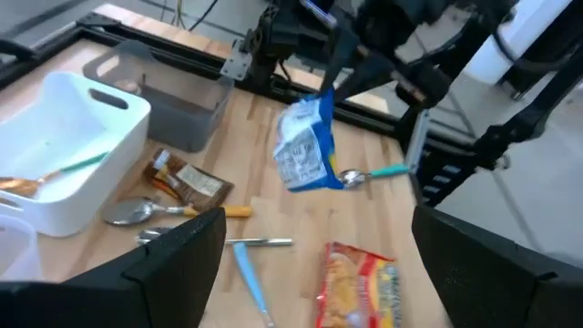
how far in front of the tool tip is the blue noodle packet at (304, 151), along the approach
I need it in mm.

192 mm.

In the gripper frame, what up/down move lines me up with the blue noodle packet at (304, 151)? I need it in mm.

33 mm down.

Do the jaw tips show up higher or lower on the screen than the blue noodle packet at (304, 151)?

Lower.

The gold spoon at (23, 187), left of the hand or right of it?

Left.

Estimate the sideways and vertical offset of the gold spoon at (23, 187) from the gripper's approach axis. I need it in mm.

331 mm left; 85 mm down.

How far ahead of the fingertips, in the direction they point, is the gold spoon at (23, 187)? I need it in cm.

21.8 cm.

